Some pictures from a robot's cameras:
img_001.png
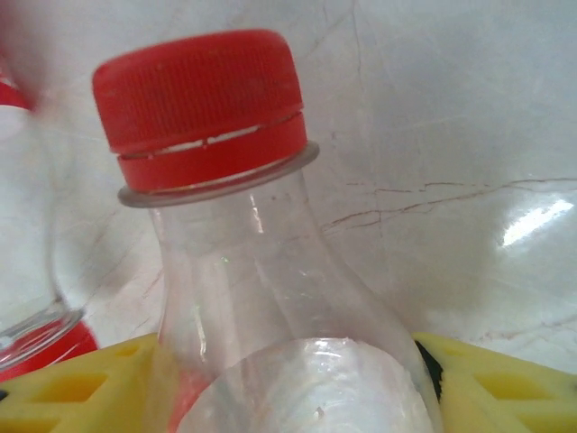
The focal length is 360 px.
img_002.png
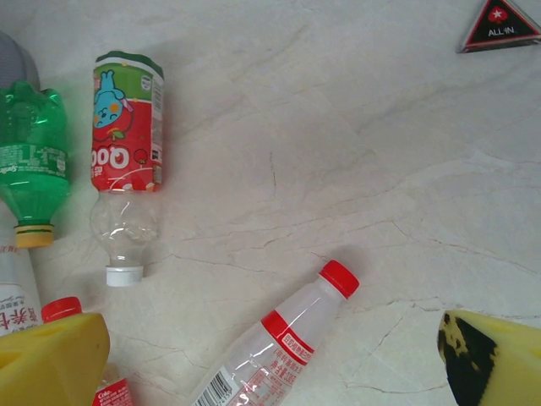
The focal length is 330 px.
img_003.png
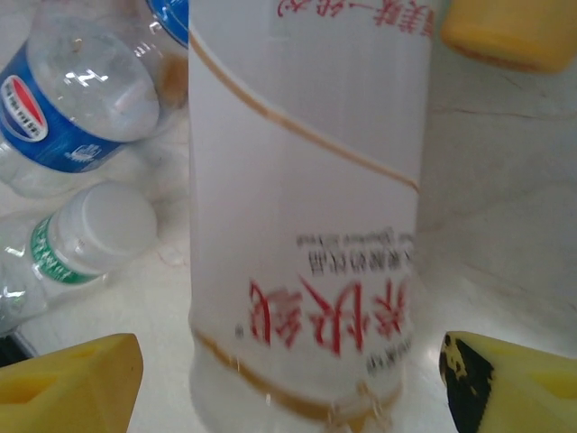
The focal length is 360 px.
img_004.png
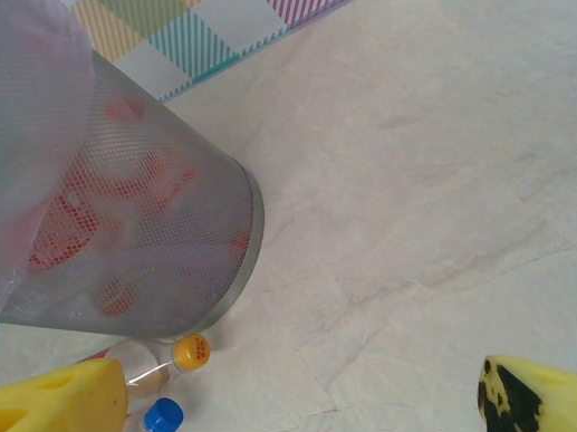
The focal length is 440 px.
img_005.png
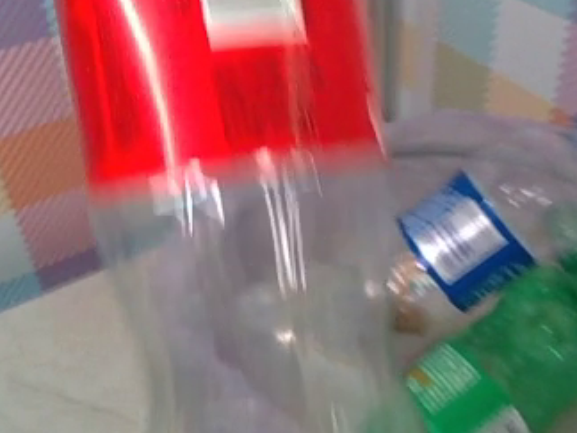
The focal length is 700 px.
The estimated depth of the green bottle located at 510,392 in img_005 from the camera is 30.1 centimetres.
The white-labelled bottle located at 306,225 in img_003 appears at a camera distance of 7.3 centimetres.
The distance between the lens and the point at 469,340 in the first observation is 10.4 centimetres.
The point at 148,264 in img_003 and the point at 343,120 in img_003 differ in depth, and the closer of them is the point at 343,120 in img_003.
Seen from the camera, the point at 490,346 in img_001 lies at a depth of 10.2 centimetres.
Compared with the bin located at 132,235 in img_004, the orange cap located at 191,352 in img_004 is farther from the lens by 5.5 centimetres.
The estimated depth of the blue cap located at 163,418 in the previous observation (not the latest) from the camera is 37.3 centimetres.
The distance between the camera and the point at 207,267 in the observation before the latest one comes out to 38.7 centimetres.
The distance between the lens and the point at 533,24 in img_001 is 7.3 centimetres.
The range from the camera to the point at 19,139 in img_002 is 30.9 centimetres.
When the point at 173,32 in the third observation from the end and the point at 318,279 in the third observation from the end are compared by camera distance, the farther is the point at 173,32 in the third observation from the end.
